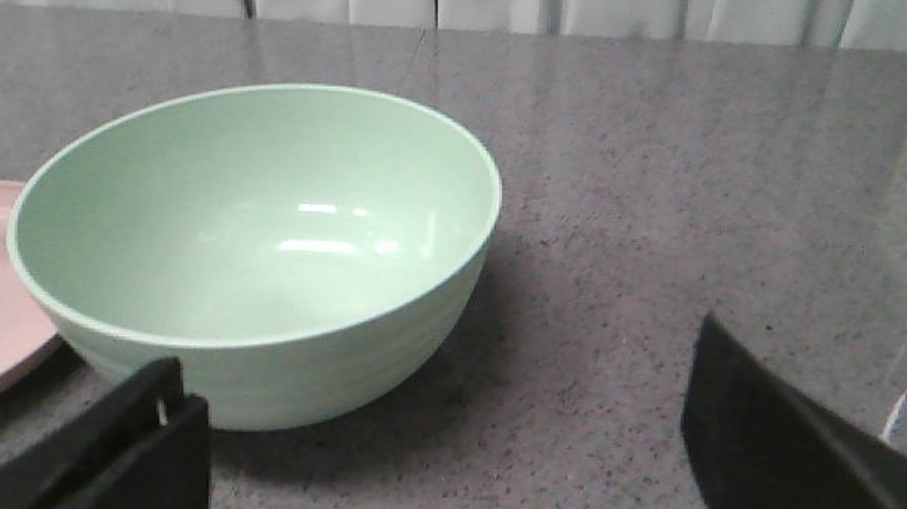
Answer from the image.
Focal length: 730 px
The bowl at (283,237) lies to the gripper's left.
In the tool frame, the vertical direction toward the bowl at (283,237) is down.
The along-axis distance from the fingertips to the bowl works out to 27.5cm.
